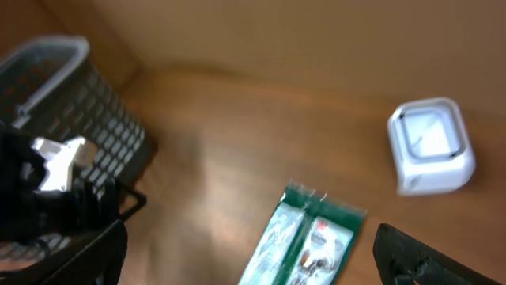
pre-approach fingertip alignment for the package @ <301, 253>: 80 millimeters right, then 261 millimeters down.
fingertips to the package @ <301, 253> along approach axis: 227 millimeters.
